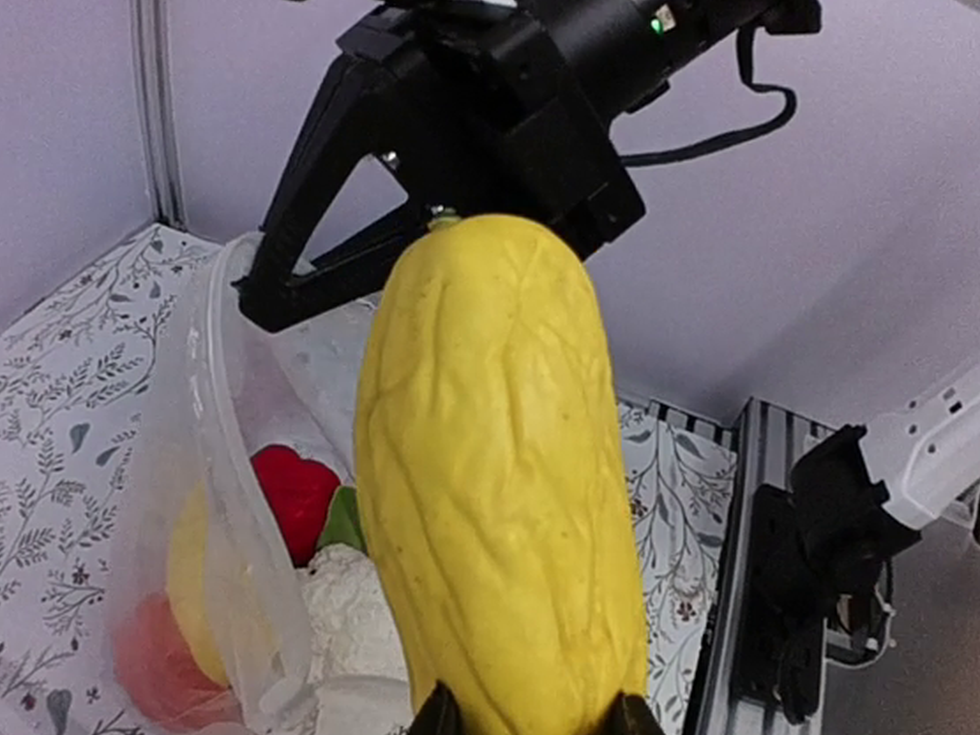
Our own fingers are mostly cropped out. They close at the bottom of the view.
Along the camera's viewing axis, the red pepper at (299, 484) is 0.328 m out.
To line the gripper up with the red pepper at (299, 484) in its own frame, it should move 0.135 m left and 0.090 m down.
